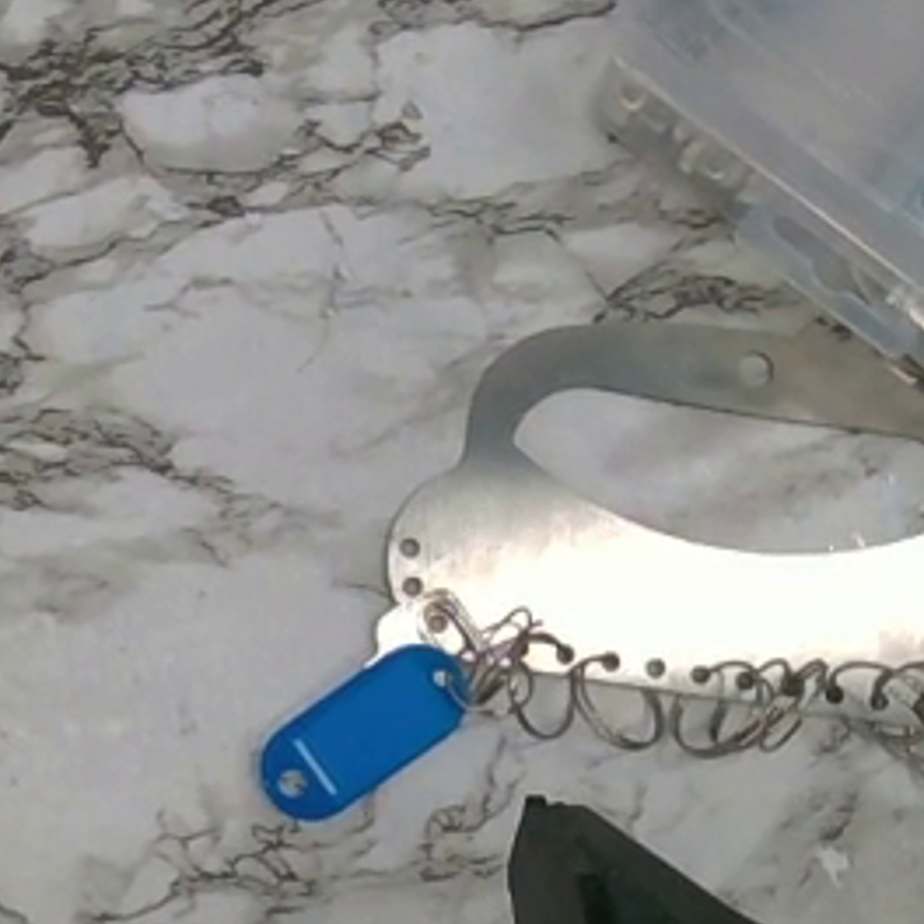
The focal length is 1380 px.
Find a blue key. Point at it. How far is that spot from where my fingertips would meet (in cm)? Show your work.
Where the fingertips would meet: at (211, 835), depth ~ 14.9 cm
Blue key: at (397, 712), depth ~ 28.9 cm
Forward = object depth - fingertip depth = 28.9 - 14.9 = 14.0 cm
Right of the fingertips ~ 3.3 cm
Down from the fingertips ~ -0.8 cm
Total distance = sqrt(forward**2 + right**2 + down**2) = sqrt(14.0**2 + 3.3**2 + (-0.8)**2) = 14.4 cm
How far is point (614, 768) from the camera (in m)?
0.297
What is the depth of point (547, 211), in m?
0.306
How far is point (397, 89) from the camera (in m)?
0.308
